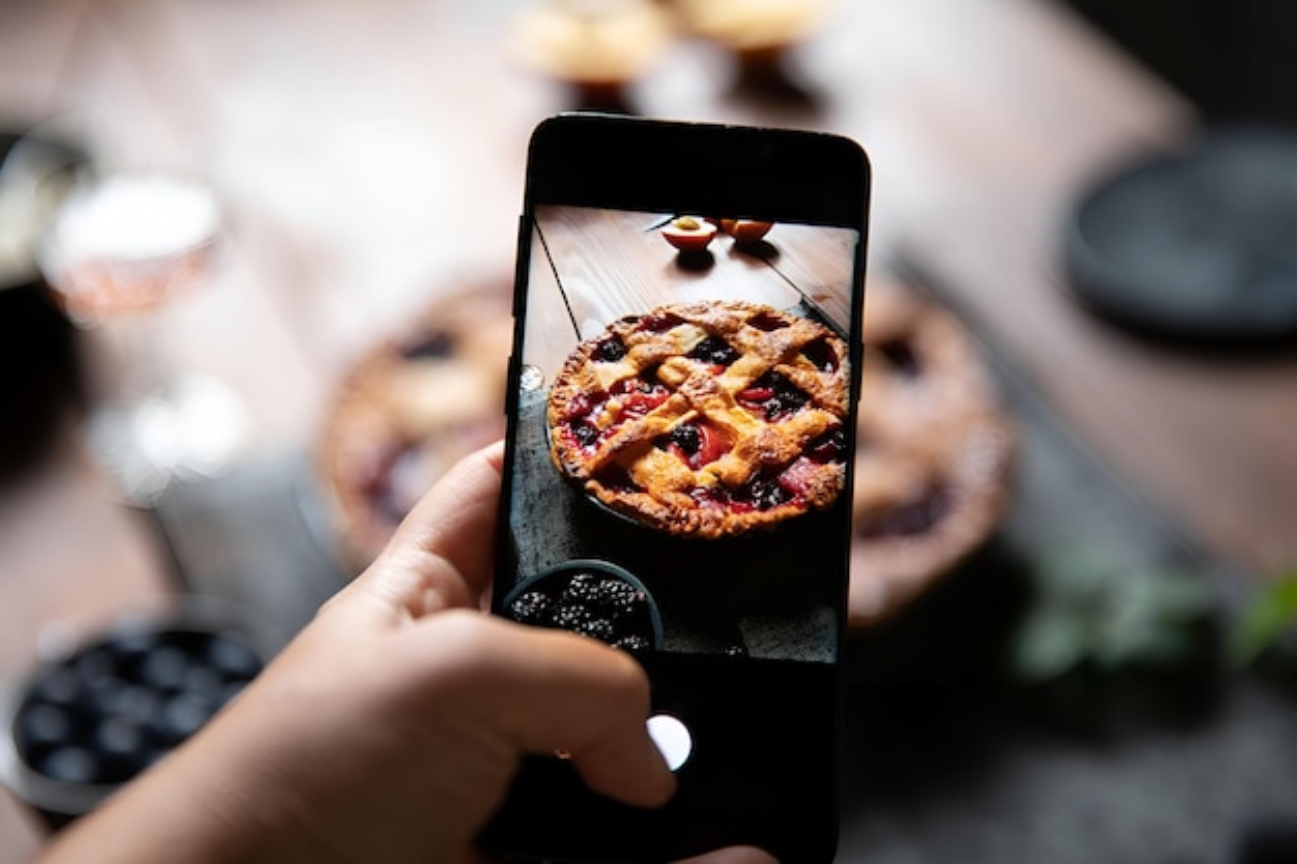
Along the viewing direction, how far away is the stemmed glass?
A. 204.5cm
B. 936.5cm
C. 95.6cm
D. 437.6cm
C
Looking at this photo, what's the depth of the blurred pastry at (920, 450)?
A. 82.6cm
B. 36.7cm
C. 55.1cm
A
